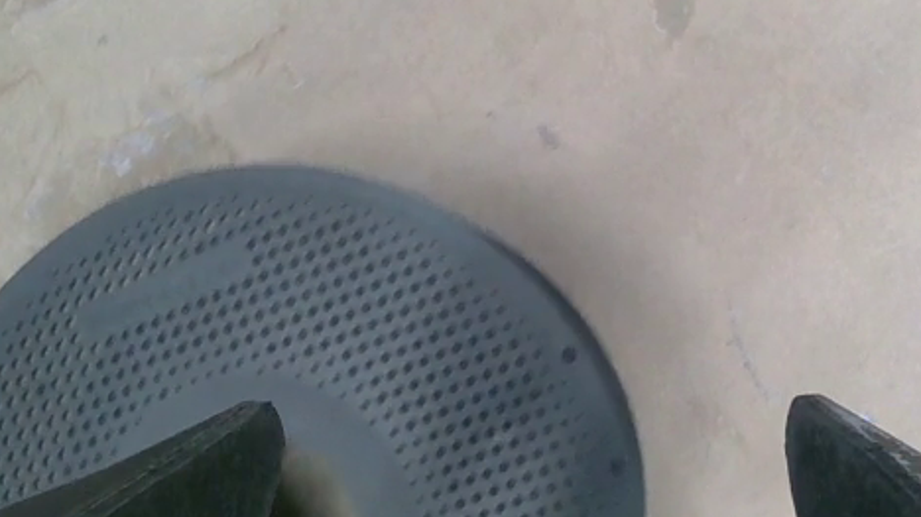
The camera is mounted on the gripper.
Q1. The black perforated spool disc at x=284, y=286 right of the gripper? (Y/N)
A1. N.

Q2. How far back from the lens is the black perforated spool disc at x=284, y=286? Use a full sentence.
A2. The depth of the black perforated spool disc at x=284, y=286 is 22.3cm.

